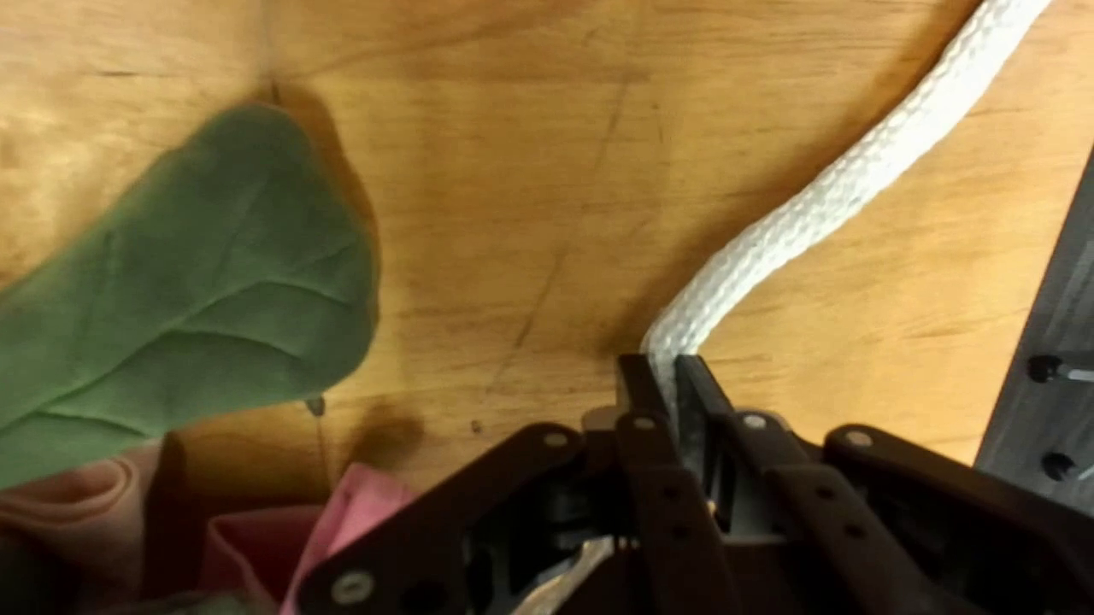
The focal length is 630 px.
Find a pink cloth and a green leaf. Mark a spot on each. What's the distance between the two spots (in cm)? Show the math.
Pink cloth: pixel (78, 509), depth ≈ 14.1 cm
Green leaf: pixel (195, 317), depth ≈ 13.3 cm
Difference in the image plane ≈ 5.3 cm
Depth difference = 14.1 − 13.3 = 0.8 cm
Total distance = √(difference in the image plane² + depth difference²) = √(5.3² + 0.8²) = 5.4 cm
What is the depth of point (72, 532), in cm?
14.1
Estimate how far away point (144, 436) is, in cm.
13.7
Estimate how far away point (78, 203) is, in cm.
13.0
